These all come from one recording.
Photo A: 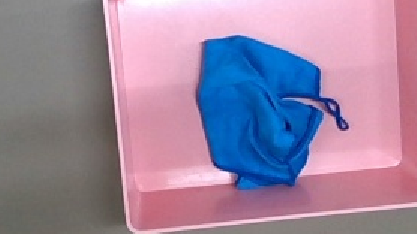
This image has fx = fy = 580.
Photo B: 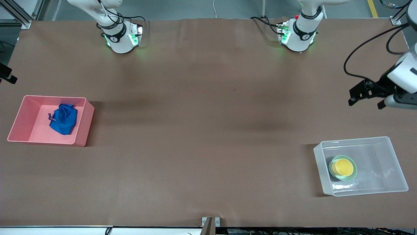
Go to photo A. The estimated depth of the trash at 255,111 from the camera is 0.60 metres.
